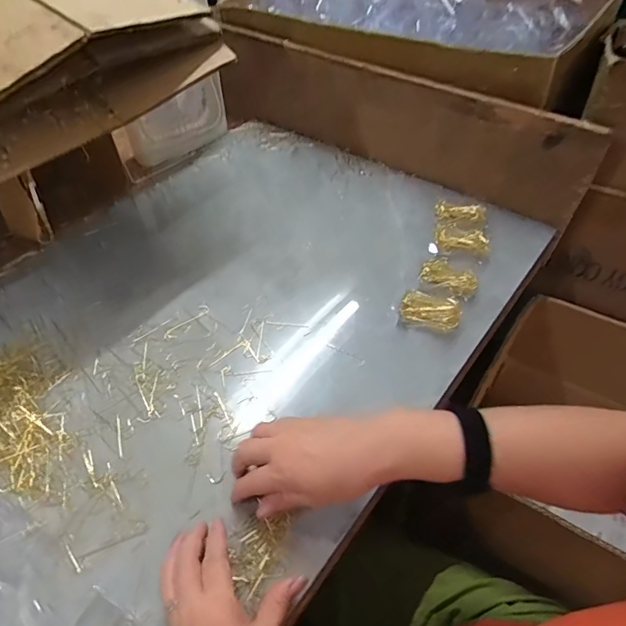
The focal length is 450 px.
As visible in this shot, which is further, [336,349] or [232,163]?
[232,163]

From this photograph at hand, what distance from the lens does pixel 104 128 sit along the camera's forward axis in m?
0.518

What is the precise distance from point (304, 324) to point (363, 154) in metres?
0.454

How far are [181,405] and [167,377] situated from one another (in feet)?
0.144

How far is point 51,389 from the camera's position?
19.40 inches

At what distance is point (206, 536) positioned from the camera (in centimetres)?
36.0

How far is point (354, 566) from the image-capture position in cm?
55.8

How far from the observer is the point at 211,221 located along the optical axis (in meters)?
0.723

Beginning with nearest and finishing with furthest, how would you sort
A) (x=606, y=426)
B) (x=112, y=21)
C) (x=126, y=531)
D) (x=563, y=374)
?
(x=606, y=426)
(x=126, y=531)
(x=112, y=21)
(x=563, y=374)

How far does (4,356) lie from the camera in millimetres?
518

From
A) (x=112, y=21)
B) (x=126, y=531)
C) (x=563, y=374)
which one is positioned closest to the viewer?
(x=126, y=531)

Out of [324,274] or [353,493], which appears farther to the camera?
[324,274]

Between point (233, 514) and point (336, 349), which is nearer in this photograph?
point (233, 514)

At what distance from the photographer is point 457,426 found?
0.350 m

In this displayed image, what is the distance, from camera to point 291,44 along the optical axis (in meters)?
0.816

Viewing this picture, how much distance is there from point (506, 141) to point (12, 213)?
73.1cm

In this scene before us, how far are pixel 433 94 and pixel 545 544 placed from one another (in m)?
0.620

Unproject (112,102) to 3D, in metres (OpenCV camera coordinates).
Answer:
(-0.233, -0.243, 0.534)

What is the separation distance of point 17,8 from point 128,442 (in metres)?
0.469

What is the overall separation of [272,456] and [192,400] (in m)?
0.149

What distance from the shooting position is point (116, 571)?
37.2 centimetres

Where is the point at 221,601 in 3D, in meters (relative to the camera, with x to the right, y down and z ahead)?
(-0.066, 0.210, 0.310)

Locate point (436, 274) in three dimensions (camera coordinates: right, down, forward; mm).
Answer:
(162, -49, 605)
